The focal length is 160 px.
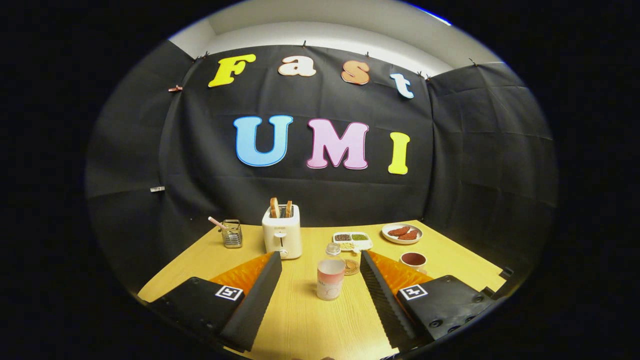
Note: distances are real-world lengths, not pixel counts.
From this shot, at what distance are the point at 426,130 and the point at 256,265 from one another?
1.359 m

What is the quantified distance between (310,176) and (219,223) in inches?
20.49

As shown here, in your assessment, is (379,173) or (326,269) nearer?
(326,269)

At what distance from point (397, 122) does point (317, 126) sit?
0.550 m

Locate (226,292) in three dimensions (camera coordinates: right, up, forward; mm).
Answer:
(-56, -70, 62)

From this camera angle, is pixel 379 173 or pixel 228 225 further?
pixel 379 173

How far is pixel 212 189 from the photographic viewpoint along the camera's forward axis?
72.7 centimetres

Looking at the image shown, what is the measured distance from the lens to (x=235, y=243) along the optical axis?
1.697 feet

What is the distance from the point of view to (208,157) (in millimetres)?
700

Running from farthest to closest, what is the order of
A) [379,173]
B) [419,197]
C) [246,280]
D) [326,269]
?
[419,197] > [379,173] > [326,269] > [246,280]

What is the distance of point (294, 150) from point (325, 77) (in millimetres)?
572

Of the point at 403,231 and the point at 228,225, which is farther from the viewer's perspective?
the point at 403,231

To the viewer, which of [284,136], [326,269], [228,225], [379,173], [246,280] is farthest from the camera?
[379,173]

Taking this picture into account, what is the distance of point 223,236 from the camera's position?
20.09 inches

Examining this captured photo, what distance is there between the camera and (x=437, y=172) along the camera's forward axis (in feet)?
3.392

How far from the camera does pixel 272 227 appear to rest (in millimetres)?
457

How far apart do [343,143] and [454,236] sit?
43.39 inches

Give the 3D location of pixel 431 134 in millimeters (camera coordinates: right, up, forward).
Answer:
(854, 479, 1031)

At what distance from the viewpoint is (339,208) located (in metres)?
0.912

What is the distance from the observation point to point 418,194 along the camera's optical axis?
1064 mm

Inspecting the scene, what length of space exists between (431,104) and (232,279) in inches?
63.34

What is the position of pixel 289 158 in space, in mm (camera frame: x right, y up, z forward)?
(-178, 168, 814)

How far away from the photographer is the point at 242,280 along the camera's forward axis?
0.087m
